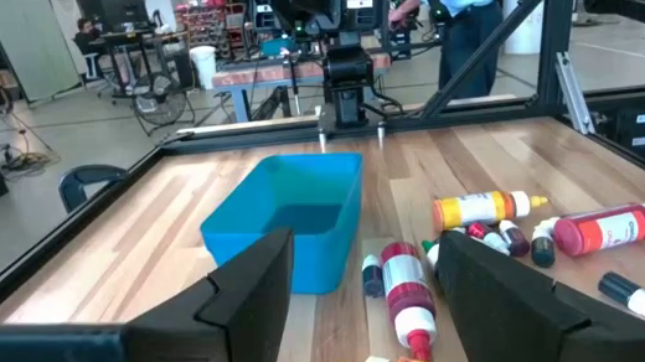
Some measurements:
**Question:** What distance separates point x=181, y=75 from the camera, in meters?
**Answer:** Somewhere near 4.373 m.

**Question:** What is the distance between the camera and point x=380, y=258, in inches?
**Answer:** Estimated at 16.0 in.

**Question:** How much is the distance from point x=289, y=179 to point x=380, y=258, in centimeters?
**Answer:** Looks like 17.7 cm.

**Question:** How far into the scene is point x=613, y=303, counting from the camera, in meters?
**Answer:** Point x=613, y=303 sits about 0.306 m away.

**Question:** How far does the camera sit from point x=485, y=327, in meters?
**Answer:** The camera is 0.081 m from point x=485, y=327.

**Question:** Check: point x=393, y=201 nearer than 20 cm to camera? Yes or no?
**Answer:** No.

